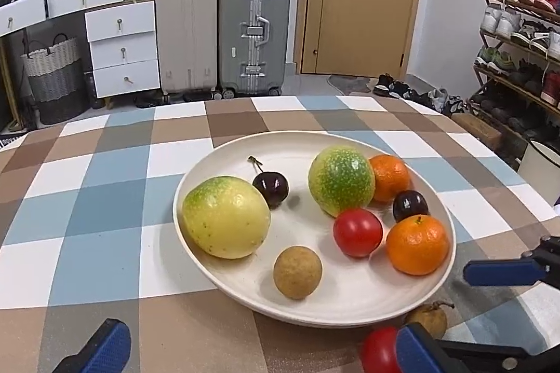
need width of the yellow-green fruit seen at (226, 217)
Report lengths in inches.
Around 1.8 in
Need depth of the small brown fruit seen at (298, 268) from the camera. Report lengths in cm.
Around 16.5 cm
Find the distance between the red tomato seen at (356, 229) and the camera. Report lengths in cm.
Around 18.9 cm
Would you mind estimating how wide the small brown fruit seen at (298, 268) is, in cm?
Around 2.6 cm
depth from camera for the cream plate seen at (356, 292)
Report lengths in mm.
Around 185 mm
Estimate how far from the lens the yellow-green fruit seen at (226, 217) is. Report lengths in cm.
Around 17.1 cm
